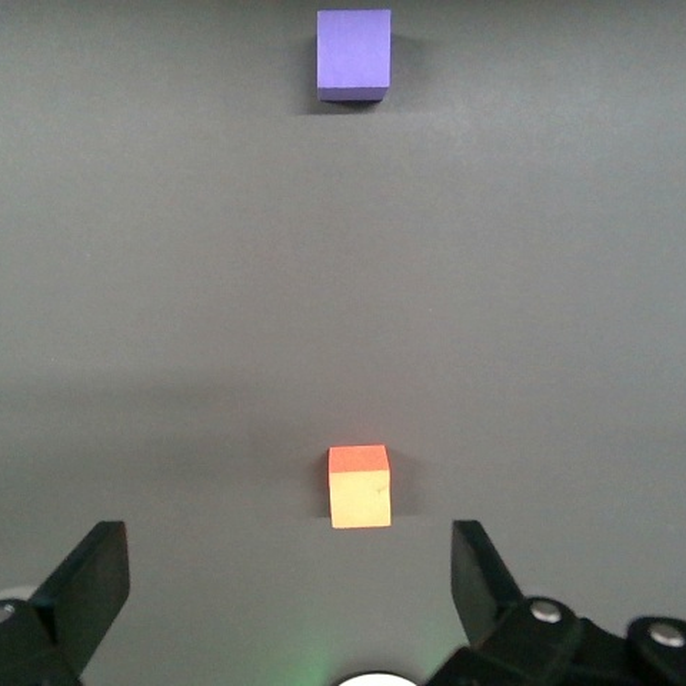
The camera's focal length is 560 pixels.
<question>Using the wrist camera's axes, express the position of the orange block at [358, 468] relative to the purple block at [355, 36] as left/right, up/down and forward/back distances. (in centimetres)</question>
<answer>Right by 1.0 cm, down by 38.2 cm, forward by 10.2 cm.</answer>
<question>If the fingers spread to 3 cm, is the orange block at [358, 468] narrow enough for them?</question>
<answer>No.</answer>
